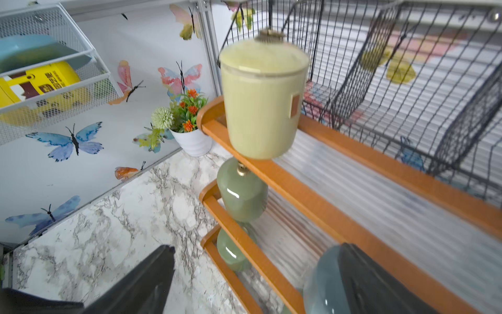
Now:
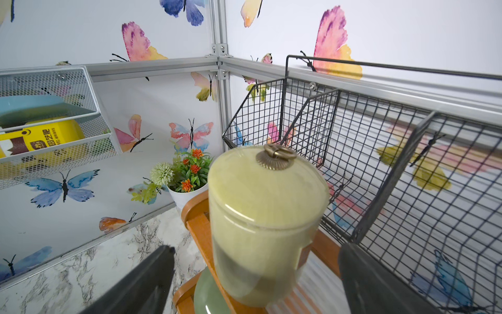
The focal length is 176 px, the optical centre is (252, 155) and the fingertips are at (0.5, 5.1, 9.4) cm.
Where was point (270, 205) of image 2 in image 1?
[269, 61]
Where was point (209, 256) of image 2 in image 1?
[226, 140]
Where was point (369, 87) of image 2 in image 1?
out of view
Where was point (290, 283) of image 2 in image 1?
[288, 137]
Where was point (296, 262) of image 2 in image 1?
[289, 108]
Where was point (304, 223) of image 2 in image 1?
[293, 71]
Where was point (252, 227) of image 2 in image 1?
[258, 77]
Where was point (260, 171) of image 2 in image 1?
[258, 44]
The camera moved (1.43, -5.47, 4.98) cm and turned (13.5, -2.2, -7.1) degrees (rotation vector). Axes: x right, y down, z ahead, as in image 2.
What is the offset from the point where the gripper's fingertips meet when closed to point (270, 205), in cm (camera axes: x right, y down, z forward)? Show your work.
In image 1: (269, 61)
Lens distortion: small, but non-square pixels can throw off triangulation
Estimated depth ≈ 9.1 cm
Right of the camera ≈ 0.9 cm
Down from the camera ≈ 2.4 cm
From the fingertips = (right, down, depth) - fingertips = (0.9, 2.4, 9.1) - (0.5, 5.1, 9.4) = (0.4, -2.7, -0.3) cm
Between the fingers? no
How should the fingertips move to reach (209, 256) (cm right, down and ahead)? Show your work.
In image 1: (226, 140)
Lens distortion: small, but non-square pixels can throw off triangulation
Estimated depth ≈ 15.7 cm
Right of the camera ≈ -3.9 cm
Down from the camera ≈ 8.4 cm
From the fingertips = (right, down, depth) - fingertips = (-3.9, 8.4, 15.7) - (0.5, 5.1, 9.4) = (-4.4, 3.3, 6.3) cm
Between the fingers? no
